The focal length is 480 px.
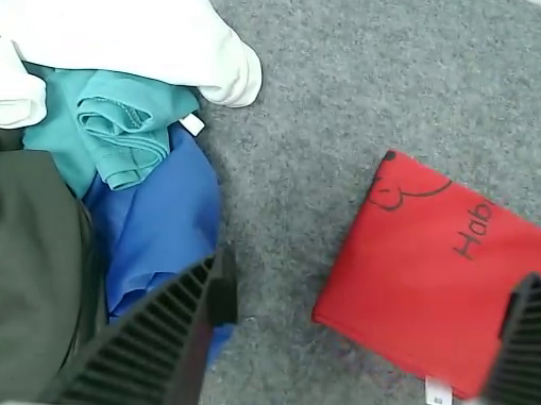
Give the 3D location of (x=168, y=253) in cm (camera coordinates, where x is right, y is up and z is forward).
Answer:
(-4.9, -2.5, 23.1)

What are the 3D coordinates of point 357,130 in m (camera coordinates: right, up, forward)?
(0.067, 0.056, 0.369)

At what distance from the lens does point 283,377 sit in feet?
0.989

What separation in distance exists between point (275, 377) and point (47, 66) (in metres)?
0.227

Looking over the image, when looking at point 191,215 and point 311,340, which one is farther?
point 311,340

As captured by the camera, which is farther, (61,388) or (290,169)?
(290,169)

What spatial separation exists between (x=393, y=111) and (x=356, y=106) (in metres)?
0.032

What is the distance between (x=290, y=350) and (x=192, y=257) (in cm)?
11.3

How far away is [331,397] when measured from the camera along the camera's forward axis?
0.305m

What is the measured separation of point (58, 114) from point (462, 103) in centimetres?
31.2

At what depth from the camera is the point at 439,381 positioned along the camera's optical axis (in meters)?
0.323

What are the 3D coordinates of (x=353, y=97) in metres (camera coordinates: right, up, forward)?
(0.066, 0.083, 0.378)

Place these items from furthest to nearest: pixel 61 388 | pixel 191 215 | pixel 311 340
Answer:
pixel 311 340 > pixel 191 215 > pixel 61 388

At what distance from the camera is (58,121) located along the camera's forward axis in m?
0.265

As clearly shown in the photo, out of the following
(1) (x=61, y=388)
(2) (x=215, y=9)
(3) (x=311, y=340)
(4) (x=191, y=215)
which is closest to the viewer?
(1) (x=61, y=388)

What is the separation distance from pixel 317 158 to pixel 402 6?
0.174 m

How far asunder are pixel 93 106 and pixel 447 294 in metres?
0.248

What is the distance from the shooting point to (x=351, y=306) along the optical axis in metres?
0.300

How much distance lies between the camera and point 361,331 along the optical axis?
0.979 feet

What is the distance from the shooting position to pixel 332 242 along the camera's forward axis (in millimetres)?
336

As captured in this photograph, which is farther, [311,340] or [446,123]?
[446,123]

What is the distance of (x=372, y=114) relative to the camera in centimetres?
37.7

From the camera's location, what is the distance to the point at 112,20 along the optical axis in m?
0.269
